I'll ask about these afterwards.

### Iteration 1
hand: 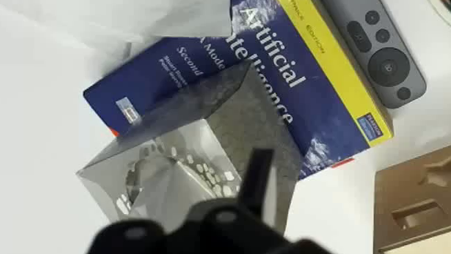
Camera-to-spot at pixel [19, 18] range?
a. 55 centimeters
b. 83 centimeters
a. 55 centimeters

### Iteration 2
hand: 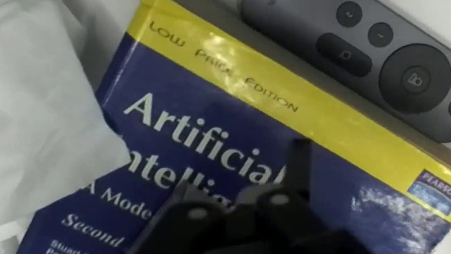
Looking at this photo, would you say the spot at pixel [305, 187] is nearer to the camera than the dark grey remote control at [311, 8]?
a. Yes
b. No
a. Yes
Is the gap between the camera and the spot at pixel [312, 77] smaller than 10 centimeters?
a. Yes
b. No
b. No
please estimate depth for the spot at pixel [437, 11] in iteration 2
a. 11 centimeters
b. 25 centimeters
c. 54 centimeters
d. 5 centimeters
b. 25 centimeters
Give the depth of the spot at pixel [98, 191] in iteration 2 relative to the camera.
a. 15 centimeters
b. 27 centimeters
b. 27 centimeters
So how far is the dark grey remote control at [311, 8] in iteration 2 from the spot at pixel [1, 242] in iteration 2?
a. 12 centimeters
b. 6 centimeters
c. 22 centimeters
c. 22 centimeters
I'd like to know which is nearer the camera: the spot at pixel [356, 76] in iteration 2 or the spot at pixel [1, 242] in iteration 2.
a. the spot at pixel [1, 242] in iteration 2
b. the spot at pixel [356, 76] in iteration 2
b. the spot at pixel [356, 76] in iteration 2
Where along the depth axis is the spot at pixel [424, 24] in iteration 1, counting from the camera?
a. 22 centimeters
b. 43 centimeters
b. 43 centimeters
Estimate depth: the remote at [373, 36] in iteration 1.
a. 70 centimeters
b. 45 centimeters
b. 45 centimeters
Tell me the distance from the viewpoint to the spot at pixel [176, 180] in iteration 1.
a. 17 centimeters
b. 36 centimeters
b. 36 centimeters
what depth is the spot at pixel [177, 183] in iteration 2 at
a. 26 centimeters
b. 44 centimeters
a. 26 centimeters
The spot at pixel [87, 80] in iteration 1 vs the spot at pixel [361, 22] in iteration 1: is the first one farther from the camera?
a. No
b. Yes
b. Yes
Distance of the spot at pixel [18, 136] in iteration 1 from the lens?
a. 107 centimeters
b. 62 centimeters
b. 62 centimeters
